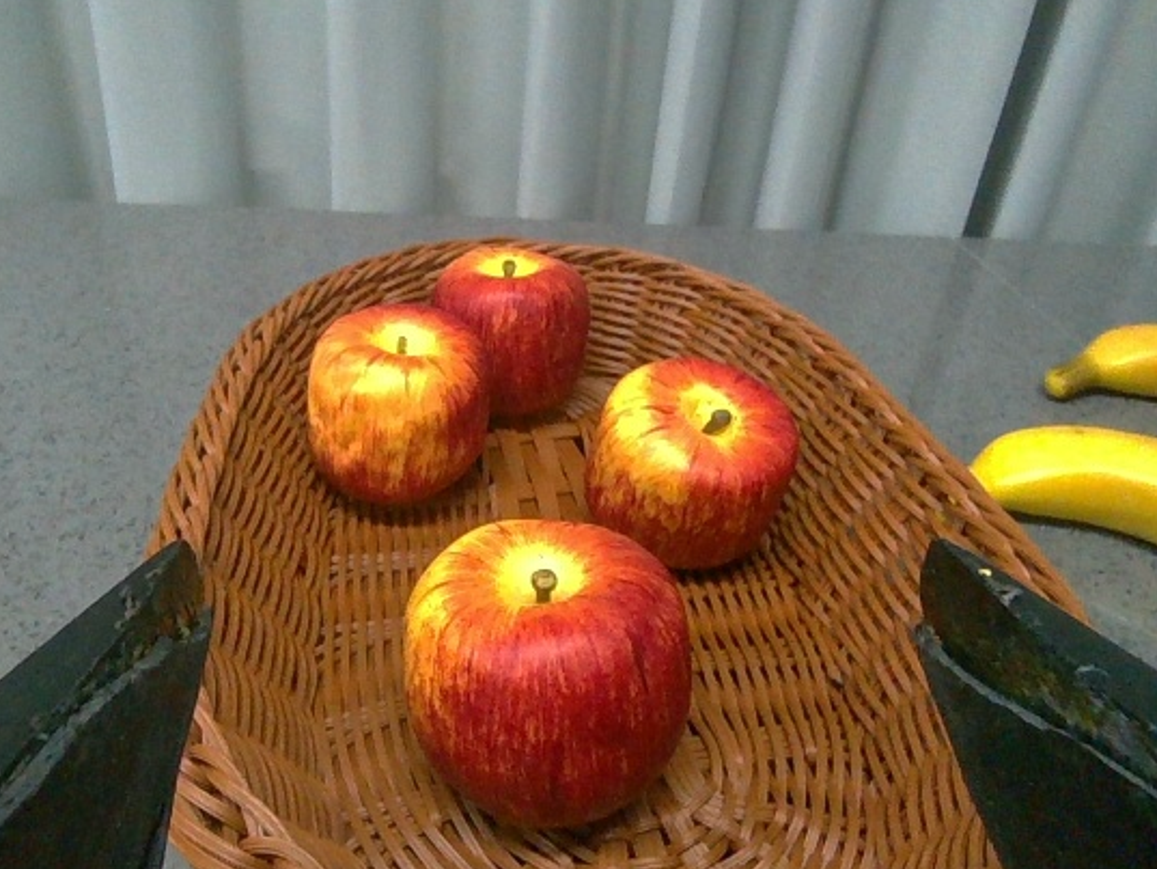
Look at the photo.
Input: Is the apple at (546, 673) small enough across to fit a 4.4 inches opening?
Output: yes
